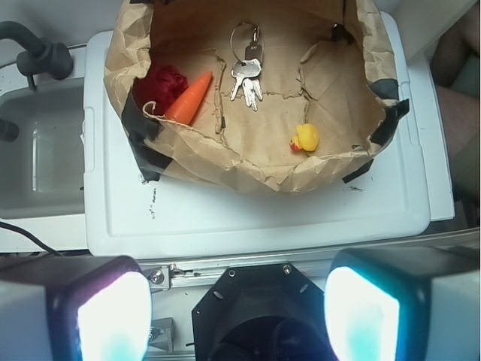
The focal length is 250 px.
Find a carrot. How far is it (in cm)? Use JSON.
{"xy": [190, 99], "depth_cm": 28.7}
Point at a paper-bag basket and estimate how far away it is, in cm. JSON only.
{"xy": [249, 168], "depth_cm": 18.0}
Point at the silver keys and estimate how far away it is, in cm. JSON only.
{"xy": [247, 74], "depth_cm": 30.3}
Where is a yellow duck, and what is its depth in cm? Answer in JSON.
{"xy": [304, 138], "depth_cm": 28.0}
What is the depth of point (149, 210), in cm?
29.7
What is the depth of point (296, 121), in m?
0.304
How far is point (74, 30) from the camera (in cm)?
30.9
